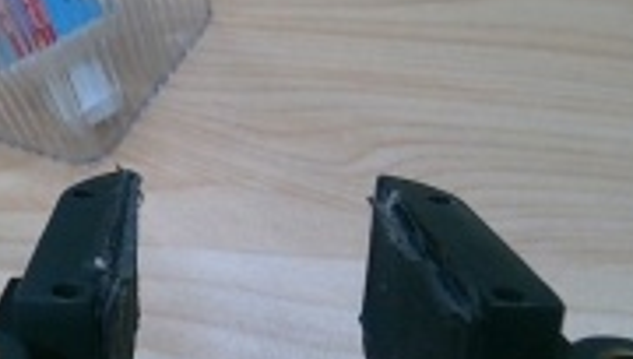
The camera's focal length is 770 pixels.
The distance from the camera to the point at column 29, row 153 is 23.1cm.
The z-distance from the camera to the point at column 160, row 234 is 20.7cm.
The distance from the camera to the point at column 1, row 202 is 21.9cm.
Measured from the camera, the point at column 212, row 8 is 26.9cm away.
Relative to the camera, the point at column 314, row 149 sits at a depth of 22.2cm.
A string stretched from the point at column 212, row 8 to the point at column 314, row 149 would measure 7.9cm.
The estimated depth of the point at column 68, row 160 from the camera is 22.6cm.
